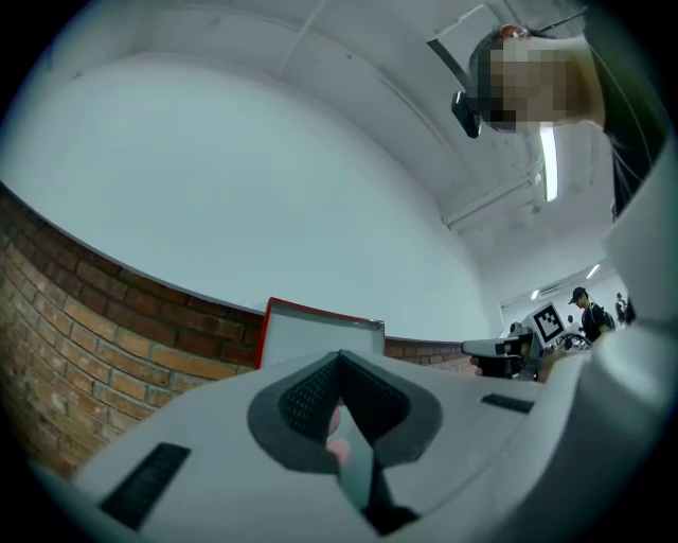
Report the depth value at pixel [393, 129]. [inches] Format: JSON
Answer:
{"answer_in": 46.7}
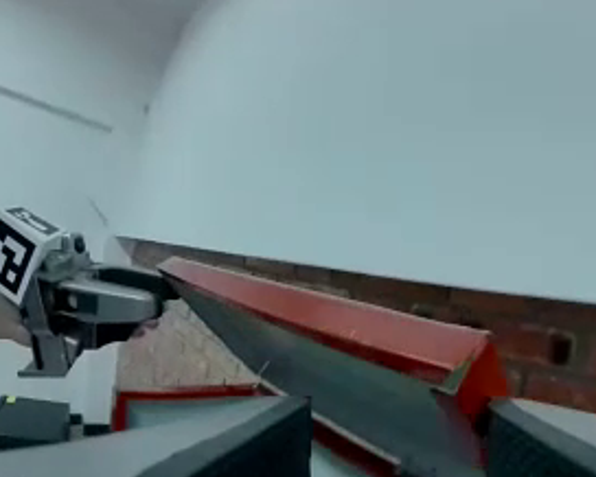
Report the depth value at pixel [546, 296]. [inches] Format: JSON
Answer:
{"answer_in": 8.1}
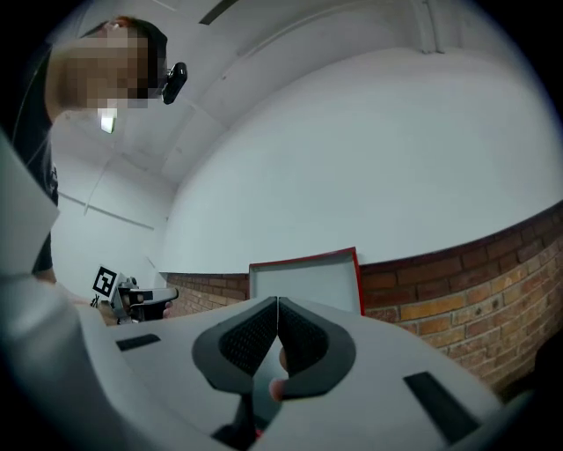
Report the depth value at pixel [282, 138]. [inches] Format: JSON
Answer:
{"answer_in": 25.9}
